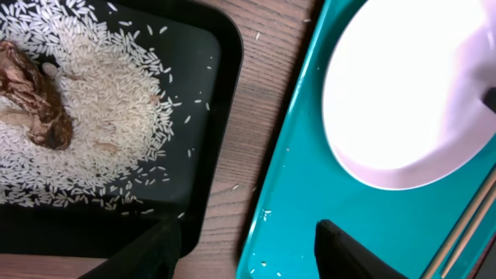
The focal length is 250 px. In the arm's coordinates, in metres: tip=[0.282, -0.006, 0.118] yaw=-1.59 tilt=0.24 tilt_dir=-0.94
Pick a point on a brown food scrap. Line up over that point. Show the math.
Brown food scrap: at (26, 88)
Going straight down, the gripper lands at: (222, 147)
Gap right in the image: about -0.120 m
Gap up in the image: about 0.042 m
Image right, in the arm's axes = (cos(yaw), sin(yaw)) = (cos(-1.59), sin(-1.59)) = (-0.019, -1.000)
Image up, in the arm's axes = (-sin(yaw), cos(yaw)) = (1.000, -0.019)
Move = gap right * image right + gap up * image up = -0.120 * (-0.019, -1.000) + 0.042 * (1.000, -0.019) = (0.044, 0.119) m
Target = tip + move = (0.282, -0.006) + (0.044, 0.119) = (0.326, 0.113) m
Length of the move = sqrt(0.044^2 + 0.119^2) = 0.127 m
Already lined up (within 0.02 m)? 0.127 >= 0.02, so no
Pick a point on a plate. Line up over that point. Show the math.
Plate: at (411, 121)
Going straight down, the gripper lands at: (222, 147)
Gap right in the image: about 0.182 m
Gap up in the image: about 0.007 m
Image right, in the arm's axes = (cos(yaw), sin(yaw)) = (cos(-1.59), sin(-1.59)) = (-0.019, -1.000)
Image up, in the arm's axes = (-sin(yaw), cos(yaw)) = (1.000, -0.019)
Move = gap right * image right + gap up * image up = 0.182 * (-0.019, -1.000) + 0.007 * (1.000, -0.019) = (0.004, -0.182) m
Target = tip + move = (0.282, -0.006) + (0.004, -0.182) = (0.286, -0.188) m
Length of the move = sqrt(0.004^2 + (-0.182)^2) = 0.182 m
Already lined up (within 0.02 m)? 0.182 >= 0.02, so no
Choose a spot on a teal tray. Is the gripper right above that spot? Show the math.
Teal tray: at (400, 222)
Going straight down, the gripper lands at: (222, 147)
Gap right in the image: about 0.203 m
Gap up in the image: about -0.113 m
Image right, in the arm's axes = (cos(yaw), sin(yaw)) = (cos(-1.59), sin(-1.59)) = (-0.019, -1.000)
Image up, in the arm's axes = (-sin(yaw), cos(yaw)) = (1.000, -0.019)
Move = gap right * image right + gap up * image up = 0.203 * (-0.019, -1.000) + (-0.113) * (1.000, -0.019) = (-0.117, -0.201) m
Target = tip + move = (0.282, -0.006) + (-0.117, -0.201) = (0.165, -0.207) m
Length of the move = sqrt((-0.117)^2 + (-0.201)^2) = 0.233 m
Lined up (within 0.02 m)? 0.233 >= 0.02, so no
